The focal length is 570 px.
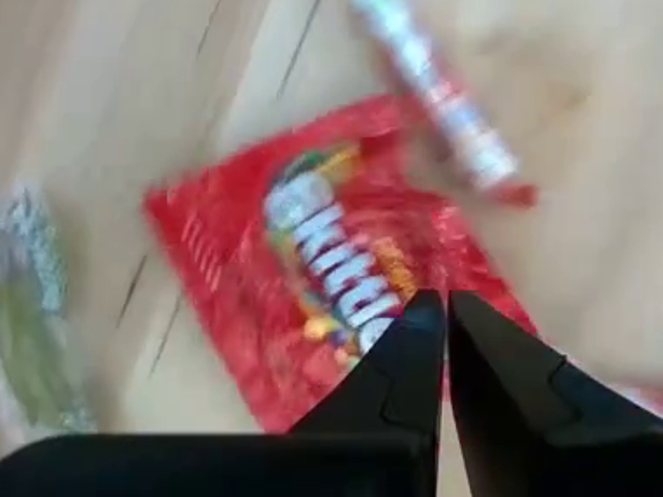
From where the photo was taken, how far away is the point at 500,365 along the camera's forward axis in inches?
2.85

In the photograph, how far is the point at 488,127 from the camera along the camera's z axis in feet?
0.481

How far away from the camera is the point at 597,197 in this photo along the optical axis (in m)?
0.147

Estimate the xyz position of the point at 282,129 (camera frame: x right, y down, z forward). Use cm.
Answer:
(-1.2, -3.1, 14.8)

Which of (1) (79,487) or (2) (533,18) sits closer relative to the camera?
(1) (79,487)

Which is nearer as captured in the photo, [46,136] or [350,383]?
[350,383]

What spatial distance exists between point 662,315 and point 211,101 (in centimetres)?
13.6

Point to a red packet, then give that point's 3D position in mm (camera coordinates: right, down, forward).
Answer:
[334,271], at (1, 6, 139)

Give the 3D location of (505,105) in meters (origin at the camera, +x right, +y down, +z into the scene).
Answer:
(0.047, -0.039, 0.146)

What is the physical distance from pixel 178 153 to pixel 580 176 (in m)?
0.107

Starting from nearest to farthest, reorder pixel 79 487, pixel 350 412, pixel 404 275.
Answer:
pixel 79 487 < pixel 350 412 < pixel 404 275

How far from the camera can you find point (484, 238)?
0.149 m

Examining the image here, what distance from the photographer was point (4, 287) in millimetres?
152

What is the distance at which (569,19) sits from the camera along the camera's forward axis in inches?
5.66

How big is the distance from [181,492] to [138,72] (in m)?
0.131

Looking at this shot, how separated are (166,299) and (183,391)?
0.080 ft

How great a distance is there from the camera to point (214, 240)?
0.143 meters

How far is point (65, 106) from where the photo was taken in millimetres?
149
